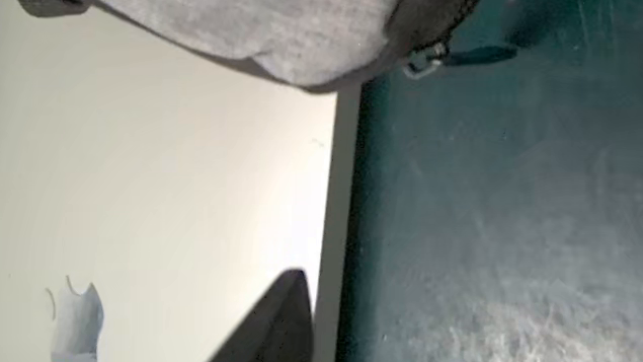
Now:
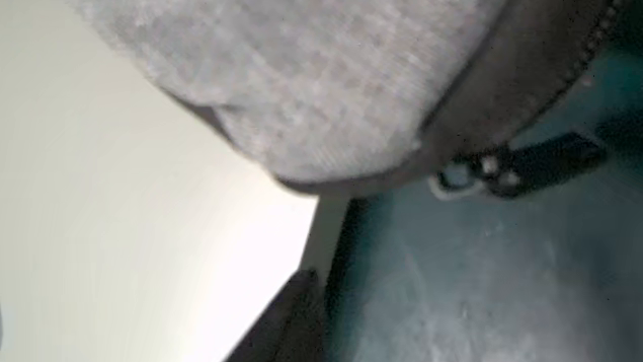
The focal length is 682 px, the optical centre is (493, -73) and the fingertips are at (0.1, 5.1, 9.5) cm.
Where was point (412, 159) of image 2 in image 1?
[385, 51]
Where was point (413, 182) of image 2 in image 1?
[390, 68]
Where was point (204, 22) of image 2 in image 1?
[235, 6]
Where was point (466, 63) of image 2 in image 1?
out of view
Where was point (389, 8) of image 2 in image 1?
out of view
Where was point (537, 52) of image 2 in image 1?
out of view
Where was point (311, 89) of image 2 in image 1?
[313, 22]
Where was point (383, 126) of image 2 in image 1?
[361, 32]
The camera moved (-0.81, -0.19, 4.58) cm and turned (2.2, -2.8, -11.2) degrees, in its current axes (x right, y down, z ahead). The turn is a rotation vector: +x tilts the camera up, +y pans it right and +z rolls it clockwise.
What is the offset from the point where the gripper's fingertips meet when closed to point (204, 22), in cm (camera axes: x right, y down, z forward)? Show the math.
Same point in image 1: (235, 6)
Lens distortion: small
Corrected for the turn = (235, 6) rotated by (-2.2, 2.8, 11.2) degrees = (259, -17)
Shift in x = 259 − 204 = 55 px
Pixels from centre = 259 − 493 = -234 px
Depth = (focal length × move right − pixels from centre × move ahead) / shift = (682 × (-0.81) − (-234) × 4.58) / 55 = (-552.42 − (-1071.72)) / 55 = 519.3 / 55 = 9.4 cm
Right of the camera = (x − centre x) × depth / focal length = (204 − 493) × 9.4 / 682 = -4.0 cm
Down from the camera = (y − centre y) × depth / focal length = (22 − (-73)) × 9.4 / 682 = 1.3 cm
Offset = (right, down, depth) − fingertips = (-4.0, 1.3, 9.4) − (0.1, 5.1, 9.5) = (-4.1, -3.8, -0.1) cm
Between the fingers? no
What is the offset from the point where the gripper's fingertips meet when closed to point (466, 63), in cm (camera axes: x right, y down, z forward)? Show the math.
Same point in image 1: out of view, so can't triangulate
Depth by eye ≈ 8.5 cm
Right of the camera = (x − centre x) × depth / focal length = (466 − 493) × 8.5 / 682 = -0.3 cm
Down from the camera = (y − centre y) × depth / focal length = (63 − (-73)) × 8.5 / 682 = 1.7 cm
Offset = (right, down, depth) − fingertips = (-0.3, 1.7, 8.5) − (0.1, 5.1, 9.5) = (-0.4, -3.4, -1.0) cm
Between the fingers? no
